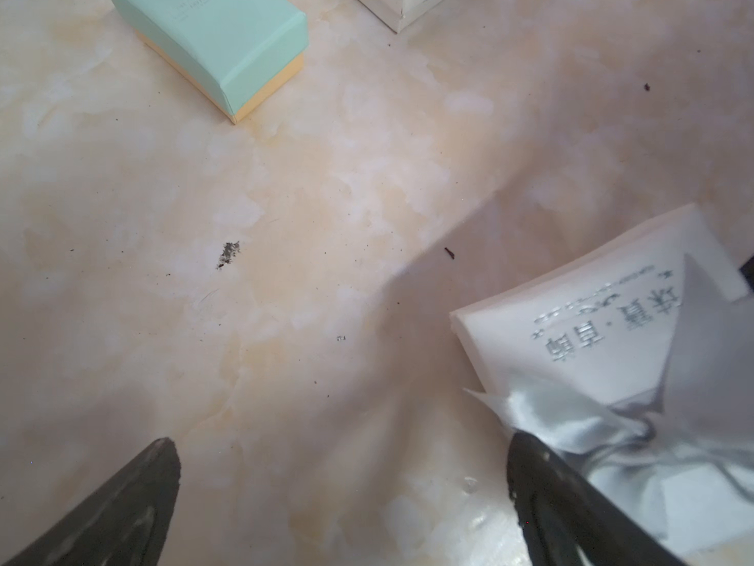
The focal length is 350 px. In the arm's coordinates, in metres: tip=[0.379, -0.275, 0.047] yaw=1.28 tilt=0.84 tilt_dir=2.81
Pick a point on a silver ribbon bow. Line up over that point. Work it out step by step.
Silver ribbon bow: at (677, 449)
Spot straight below the gripper: (337, 443)
Offset right in the image: about 0.082 m
Offset up in the image: about 0.002 m
Image right, in the arm's axes = (cos(yaw), sin(yaw)) = (cos(1.28), sin(1.28)) = (0.287, 0.958)
Image up, in the arm's axes = (-sin(yaw), cos(yaw)) = (-0.958, 0.287)
Move = offset right * image right + offset up * image up = 0.082 * (0.287, 0.958) + 0.002 * (-0.958, 0.287) = (0.022, 0.079) m
Goal = tip + move = (0.379, -0.275) + (0.022, 0.079) = (0.401, -0.196) m
Distance to move = sqrt(0.022^2 + 0.079^2) = 0.082 m
Lined up before moving (within 0.02 m)? 0.082 >= 0.02, so no
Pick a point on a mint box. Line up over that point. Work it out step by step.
Mint box: at (211, 32)
Spot straight below the gripper: (337, 443)
Offset right in the image: about -0.055 m
Offset up in the image: about 0.153 m
Image right, in the arm's axes = (cos(yaw), sin(yaw)) = (cos(1.28), sin(1.28)) = (0.287, 0.958)
Image up, in the arm's axes = (-sin(yaw), cos(yaw)) = (-0.958, 0.287)
Move = offset right * image right + offset up * image up = -0.055 * (0.287, 0.958) + 0.153 * (-0.958, 0.287) = (-0.162, -0.009) m
Goal = tip + move = (0.379, -0.275) + (-0.162, -0.009) = (0.217, -0.284) m
Distance to move = sqrt((-0.162)^2 + (-0.009)^2) = 0.162 m
Lined up before moving (within 0.02 m)? 0.162 >= 0.02, so no
